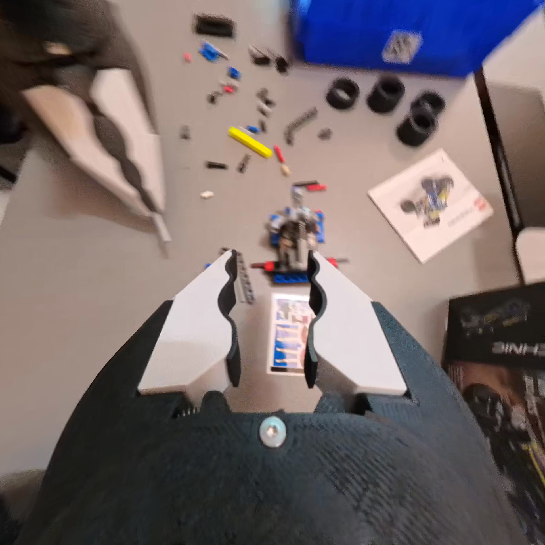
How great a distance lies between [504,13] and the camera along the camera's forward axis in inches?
10.89

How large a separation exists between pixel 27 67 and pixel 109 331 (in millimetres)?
197

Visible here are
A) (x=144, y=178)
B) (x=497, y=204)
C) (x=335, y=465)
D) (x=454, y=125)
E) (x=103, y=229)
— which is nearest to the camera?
(x=335, y=465)

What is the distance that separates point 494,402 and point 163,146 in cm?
40.9

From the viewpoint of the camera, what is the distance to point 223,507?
40 mm

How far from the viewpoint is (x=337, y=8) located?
268mm

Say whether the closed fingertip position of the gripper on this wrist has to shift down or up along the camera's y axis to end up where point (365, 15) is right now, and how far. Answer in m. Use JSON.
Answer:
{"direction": "up", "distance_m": 0.295}

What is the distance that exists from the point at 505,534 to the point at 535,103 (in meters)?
0.59

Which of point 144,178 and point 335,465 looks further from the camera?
point 144,178

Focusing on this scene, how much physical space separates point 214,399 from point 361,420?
36 mm

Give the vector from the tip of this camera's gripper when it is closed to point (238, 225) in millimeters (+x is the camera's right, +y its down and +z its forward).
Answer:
(-39, -38, 103)

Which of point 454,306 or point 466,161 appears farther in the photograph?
point 466,161

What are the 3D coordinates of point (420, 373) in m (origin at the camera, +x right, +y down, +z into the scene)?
(0.043, 0.029, 0.066)

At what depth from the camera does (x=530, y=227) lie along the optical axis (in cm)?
30.1

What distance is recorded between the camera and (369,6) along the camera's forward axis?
0.27 metres

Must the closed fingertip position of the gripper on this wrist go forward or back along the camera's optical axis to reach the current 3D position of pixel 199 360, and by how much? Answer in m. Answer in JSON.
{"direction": "back", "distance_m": 0.084}

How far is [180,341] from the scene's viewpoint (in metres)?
0.07

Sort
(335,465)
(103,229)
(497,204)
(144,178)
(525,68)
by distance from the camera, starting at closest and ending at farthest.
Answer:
(335,465)
(144,178)
(103,229)
(497,204)
(525,68)

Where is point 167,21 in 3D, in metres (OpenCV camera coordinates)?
(-0.146, -0.349, 0.319)

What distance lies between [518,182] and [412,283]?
23.4 cm

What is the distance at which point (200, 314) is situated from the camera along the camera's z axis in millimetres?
85

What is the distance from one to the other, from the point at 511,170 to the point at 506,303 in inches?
9.83

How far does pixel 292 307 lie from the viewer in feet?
0.79

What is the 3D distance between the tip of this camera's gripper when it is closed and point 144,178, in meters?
0.13

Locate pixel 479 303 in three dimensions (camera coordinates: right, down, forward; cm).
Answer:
(20.0, 3.0, 22.1)

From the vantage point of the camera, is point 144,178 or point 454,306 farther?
point 454,306

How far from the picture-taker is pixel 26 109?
0.15 m
